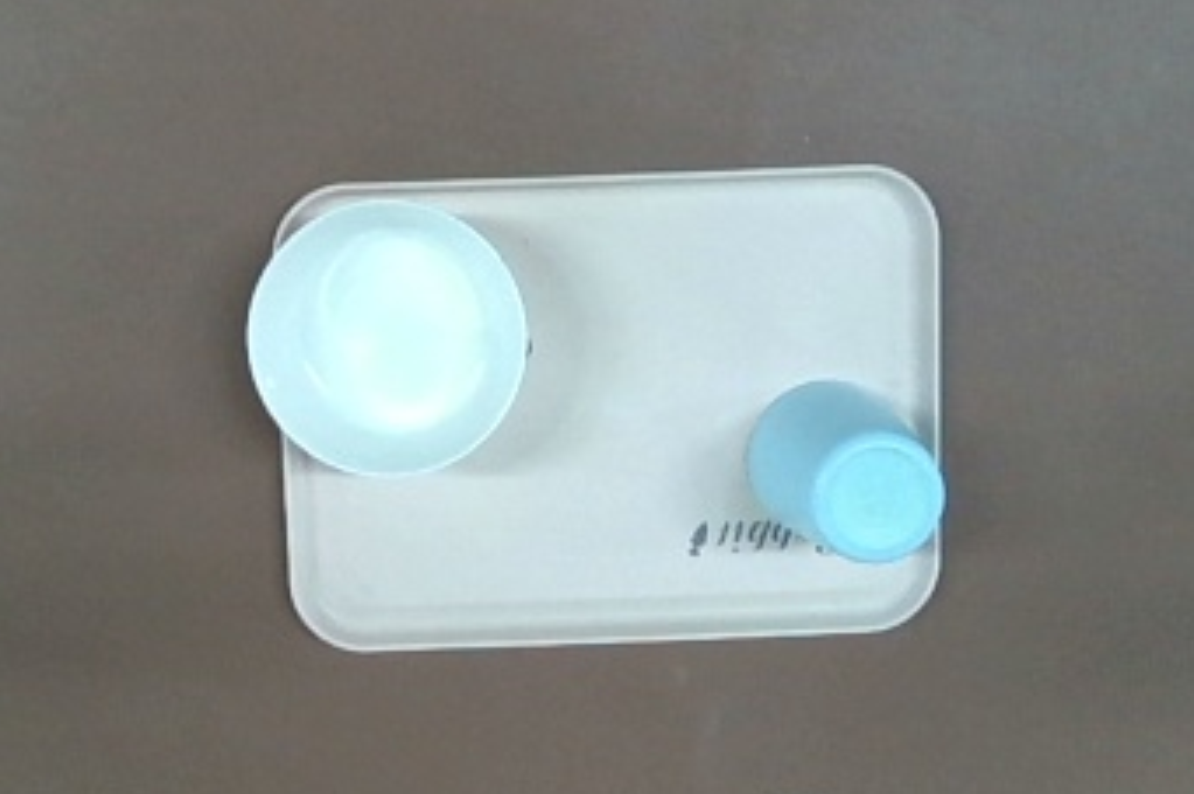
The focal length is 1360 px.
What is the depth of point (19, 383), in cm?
63.8
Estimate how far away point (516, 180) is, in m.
0.627
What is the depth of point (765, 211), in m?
0.628
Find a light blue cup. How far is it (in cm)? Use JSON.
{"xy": [845, 477], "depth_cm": 55.3}
